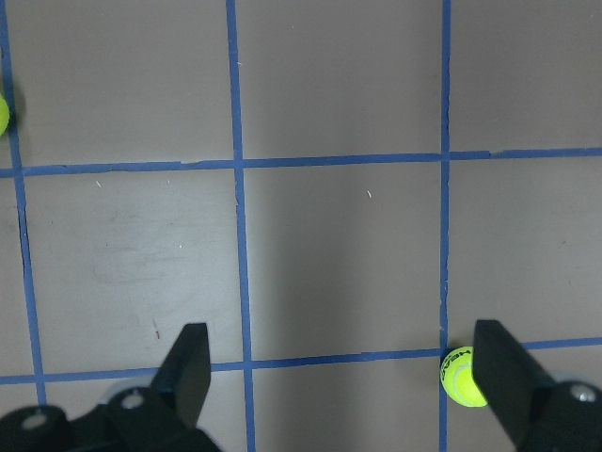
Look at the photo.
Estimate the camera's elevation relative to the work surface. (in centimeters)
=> 50.1 cm
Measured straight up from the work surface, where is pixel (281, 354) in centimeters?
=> 0.0 cm
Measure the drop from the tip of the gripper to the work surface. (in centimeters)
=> 34.9 cm
